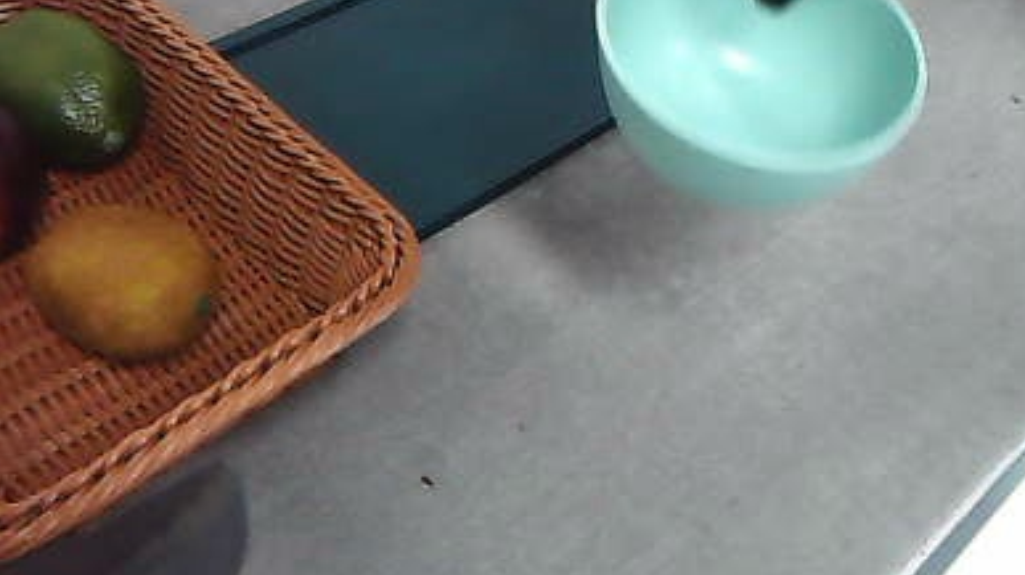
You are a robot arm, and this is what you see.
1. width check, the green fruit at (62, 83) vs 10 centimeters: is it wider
No
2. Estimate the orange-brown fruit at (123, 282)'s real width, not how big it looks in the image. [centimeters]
6.7 centimeters
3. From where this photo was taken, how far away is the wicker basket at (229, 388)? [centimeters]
41.4 centimeters
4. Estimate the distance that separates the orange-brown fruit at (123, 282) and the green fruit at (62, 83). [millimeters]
109 millimeters
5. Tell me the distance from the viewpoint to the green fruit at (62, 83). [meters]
0.500 meters
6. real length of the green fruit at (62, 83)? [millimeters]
73 millimeters
